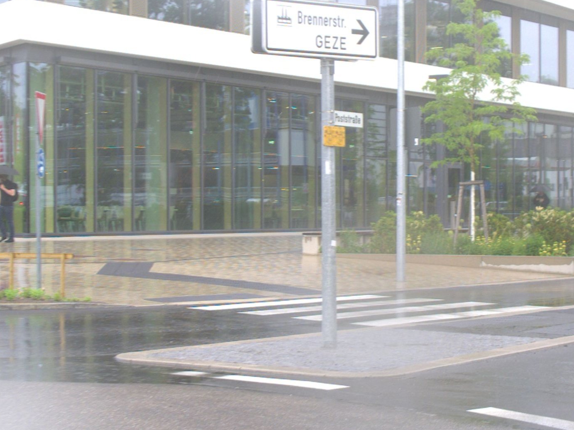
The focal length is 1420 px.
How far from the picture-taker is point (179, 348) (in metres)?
14.6

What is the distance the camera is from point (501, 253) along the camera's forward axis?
1273 inches

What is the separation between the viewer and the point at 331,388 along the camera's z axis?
11650mm

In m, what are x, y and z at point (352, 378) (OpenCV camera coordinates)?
(0.56, 1.39, 12.21)

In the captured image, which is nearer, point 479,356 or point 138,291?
point 479,356

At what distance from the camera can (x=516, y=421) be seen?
32.5 ft

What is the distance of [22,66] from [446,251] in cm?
1367

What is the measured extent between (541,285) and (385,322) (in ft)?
38.2

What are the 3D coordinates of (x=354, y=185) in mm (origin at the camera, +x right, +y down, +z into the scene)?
(2383, -1052, 50211)

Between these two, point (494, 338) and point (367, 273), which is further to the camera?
point (367, 273)

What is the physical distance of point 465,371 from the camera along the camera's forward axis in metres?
13.2

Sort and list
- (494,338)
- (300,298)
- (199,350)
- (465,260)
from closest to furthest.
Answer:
(199,350), (494,338), (300,298), (465,260)

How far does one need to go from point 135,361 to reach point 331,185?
35.6 m

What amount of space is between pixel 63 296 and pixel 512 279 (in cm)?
1211

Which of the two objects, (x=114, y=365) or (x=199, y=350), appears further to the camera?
(x=199, y=350)

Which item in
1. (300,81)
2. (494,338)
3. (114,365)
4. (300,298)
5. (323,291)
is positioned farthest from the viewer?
(300,81)

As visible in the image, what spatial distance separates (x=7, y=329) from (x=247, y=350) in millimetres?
6969

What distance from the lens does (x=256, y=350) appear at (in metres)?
14.5

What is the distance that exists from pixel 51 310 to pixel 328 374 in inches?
294

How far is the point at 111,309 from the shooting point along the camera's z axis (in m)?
19.4

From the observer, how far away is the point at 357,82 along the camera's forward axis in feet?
162

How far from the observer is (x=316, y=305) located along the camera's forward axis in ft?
69.2

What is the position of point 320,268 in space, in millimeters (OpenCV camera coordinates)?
(632, 1019, 27110)
